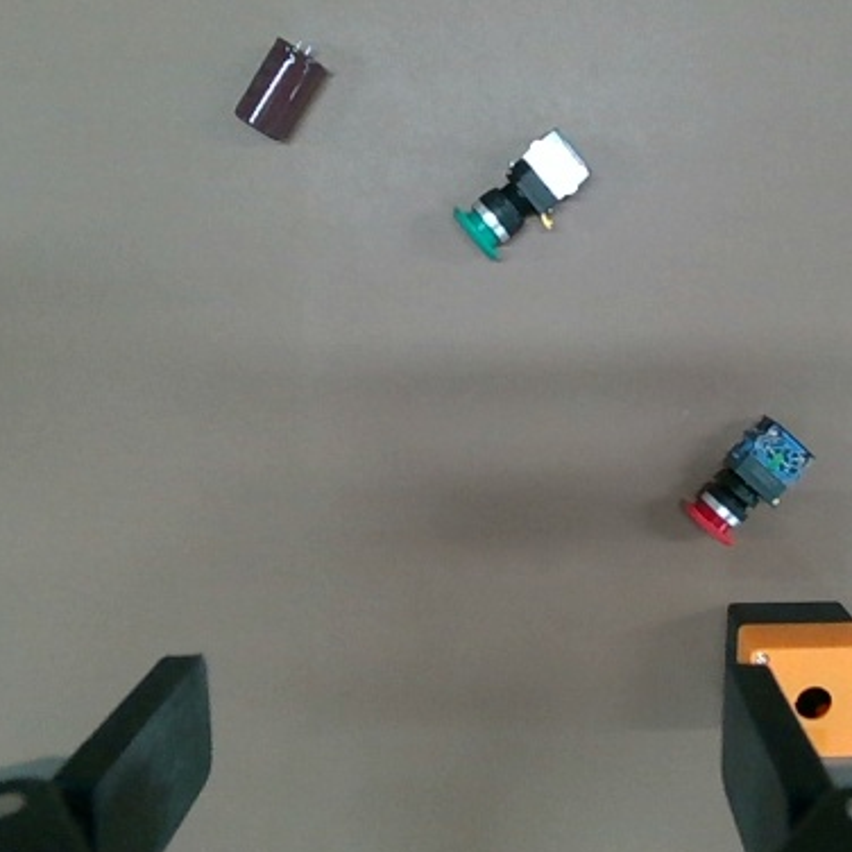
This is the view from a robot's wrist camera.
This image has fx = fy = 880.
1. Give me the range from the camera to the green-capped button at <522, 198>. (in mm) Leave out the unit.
508
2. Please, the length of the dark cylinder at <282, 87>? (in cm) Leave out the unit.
5.4
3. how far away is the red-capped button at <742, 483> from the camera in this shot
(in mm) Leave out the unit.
542
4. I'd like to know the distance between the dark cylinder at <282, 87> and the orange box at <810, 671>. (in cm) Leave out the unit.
45.6
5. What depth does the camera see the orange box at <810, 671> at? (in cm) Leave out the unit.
51.4
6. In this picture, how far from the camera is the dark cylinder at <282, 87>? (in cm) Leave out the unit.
49.5
